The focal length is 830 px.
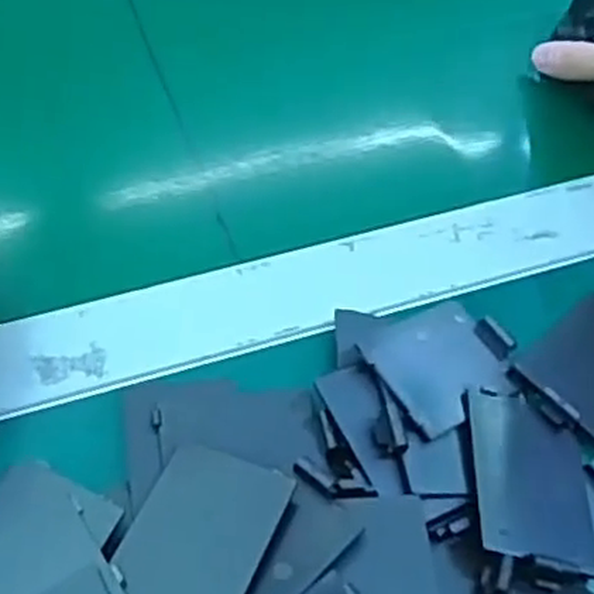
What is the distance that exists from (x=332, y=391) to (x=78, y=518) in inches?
4.13

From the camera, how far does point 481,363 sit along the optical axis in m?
0.351

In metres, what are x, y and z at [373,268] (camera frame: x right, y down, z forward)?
(0.033, -0.014, 0.377)

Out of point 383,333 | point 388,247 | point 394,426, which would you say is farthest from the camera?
point 388,247

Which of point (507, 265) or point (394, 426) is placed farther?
point (507, 265)

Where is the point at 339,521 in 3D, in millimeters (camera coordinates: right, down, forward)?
(13, 73, 294)

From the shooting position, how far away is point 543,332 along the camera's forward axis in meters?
0.367

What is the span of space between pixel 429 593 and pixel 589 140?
11.55 inches

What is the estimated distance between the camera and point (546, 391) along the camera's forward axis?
34.2 centimetres

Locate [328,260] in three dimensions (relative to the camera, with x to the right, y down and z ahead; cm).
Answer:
(1.3, -1.7, 37.6)

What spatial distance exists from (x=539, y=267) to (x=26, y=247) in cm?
48.0

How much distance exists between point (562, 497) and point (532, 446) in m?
0.020

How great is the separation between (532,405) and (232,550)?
134 millimetres

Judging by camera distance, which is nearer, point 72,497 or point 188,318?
point 72,497

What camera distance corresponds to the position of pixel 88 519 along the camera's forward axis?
28.7 centimetres

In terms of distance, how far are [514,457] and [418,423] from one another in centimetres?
3.9

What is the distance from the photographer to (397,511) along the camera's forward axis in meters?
0.304

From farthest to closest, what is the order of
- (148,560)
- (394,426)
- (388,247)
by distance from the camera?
(388,247)
(394,426)
(148,560)

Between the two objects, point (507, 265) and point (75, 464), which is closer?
point (75, 464)

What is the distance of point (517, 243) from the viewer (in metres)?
0.396

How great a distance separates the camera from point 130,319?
350 millimetres

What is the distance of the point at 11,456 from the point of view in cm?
30.6

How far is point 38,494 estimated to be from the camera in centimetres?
29.4
